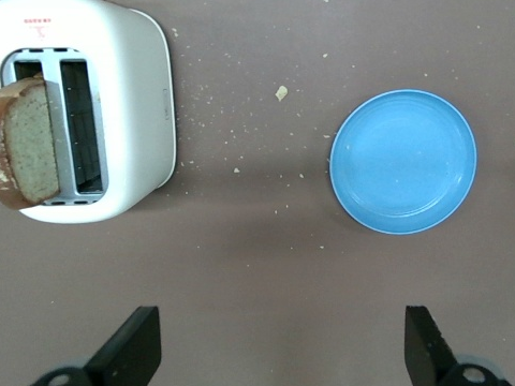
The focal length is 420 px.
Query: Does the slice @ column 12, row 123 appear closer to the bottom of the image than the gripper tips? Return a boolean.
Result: false
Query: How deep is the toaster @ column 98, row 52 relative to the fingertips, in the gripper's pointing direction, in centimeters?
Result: 23.1
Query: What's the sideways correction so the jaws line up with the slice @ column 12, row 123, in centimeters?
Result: left: 23.2
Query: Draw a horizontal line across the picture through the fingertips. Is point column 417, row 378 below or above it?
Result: below
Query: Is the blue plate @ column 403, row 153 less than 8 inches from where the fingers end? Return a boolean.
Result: false
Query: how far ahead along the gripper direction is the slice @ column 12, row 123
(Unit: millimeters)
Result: 177
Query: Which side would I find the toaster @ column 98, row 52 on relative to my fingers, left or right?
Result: left
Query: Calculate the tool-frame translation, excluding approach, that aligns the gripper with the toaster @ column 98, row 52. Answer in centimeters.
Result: left: 18.7 and up: 14.1
